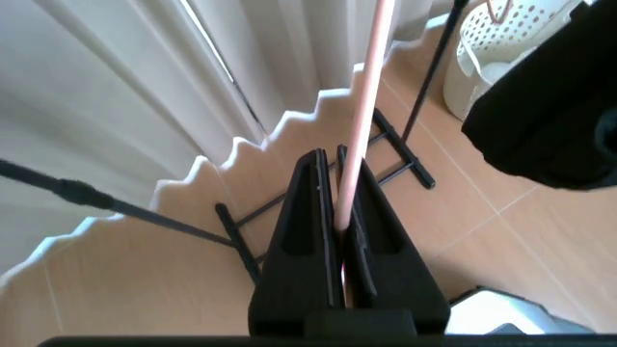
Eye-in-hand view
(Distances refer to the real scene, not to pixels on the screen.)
how far away is pixel (500,181) from pixel (66,244)
Roughly is fine. Don't use digits.
Answer:
seventy inches
Estimate depth: pixel (147,319). Roughly is fine. Don't use digits.
Answer:
forty-six inches
Say how far pixel (285,81) is from pixel (56,154). Roughly is fine. Don't use digits.
Answer:
twenty-nine inches
How far is pixel (584,268) from me, looking through this camera? Roughly is fine. Don't use digits.
Answer:
forty-one inches
Give me the depth of pixel (285,81). Roughly is fine. Don't use digits.
Answer:
forty-five inches
pixel (433,260) or pixel (56,154) nearer to camera
Answer:
pixel (56,154)
how far is it pixel (433,260) to pixel (147,319)
Roughly is fine. Don't use digits.
Answer:
forty-three inches
